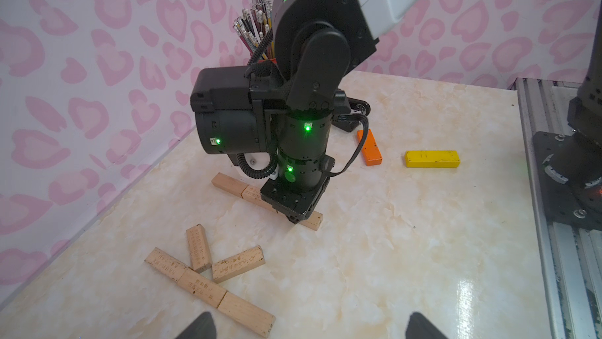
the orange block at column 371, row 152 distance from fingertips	377 millimetres
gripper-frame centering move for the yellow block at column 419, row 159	right: 201 millimetres, then down: 39 millimetres
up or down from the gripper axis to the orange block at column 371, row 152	down
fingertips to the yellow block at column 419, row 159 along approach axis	330 millimetres
